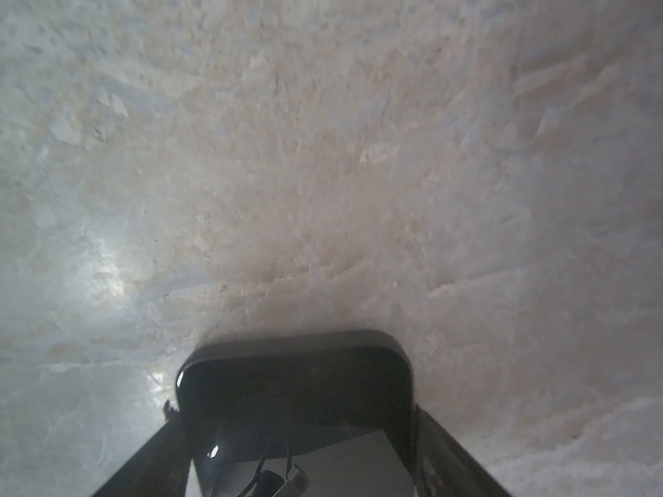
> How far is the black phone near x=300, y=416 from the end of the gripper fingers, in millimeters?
~11 mm
